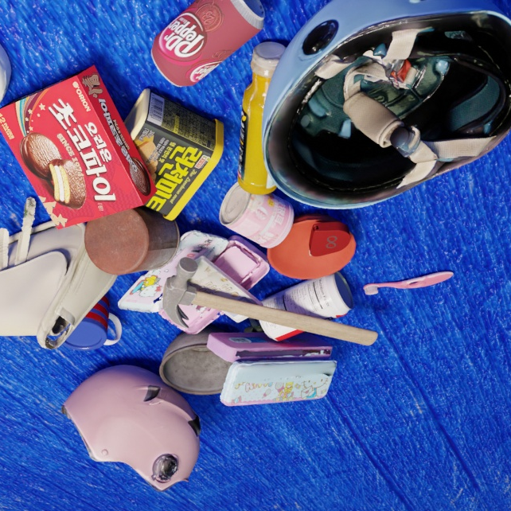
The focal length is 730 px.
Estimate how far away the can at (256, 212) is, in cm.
95.0
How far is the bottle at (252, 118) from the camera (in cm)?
84.4
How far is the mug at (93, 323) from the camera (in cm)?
111.2
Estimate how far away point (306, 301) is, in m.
1.068
